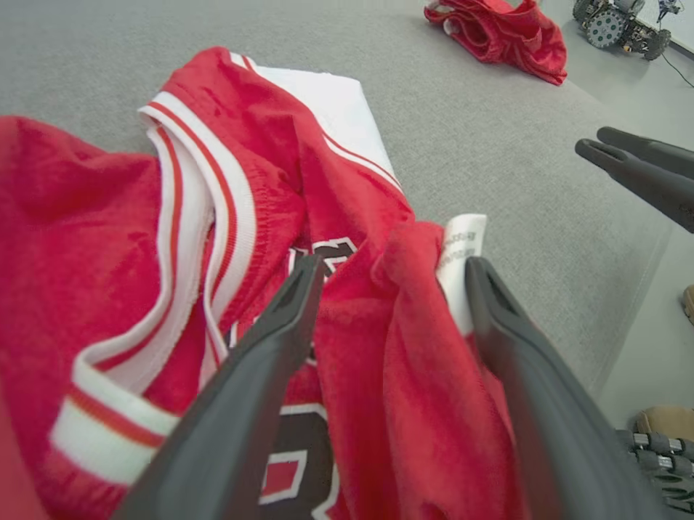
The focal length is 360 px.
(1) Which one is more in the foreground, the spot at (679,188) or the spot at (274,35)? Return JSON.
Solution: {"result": "spot at (679,188)"}
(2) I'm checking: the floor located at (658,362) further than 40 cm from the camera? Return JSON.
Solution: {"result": true}
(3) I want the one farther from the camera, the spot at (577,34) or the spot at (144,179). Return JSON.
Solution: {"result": "spot at (577,34)"}
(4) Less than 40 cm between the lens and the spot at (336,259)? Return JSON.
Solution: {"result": true}
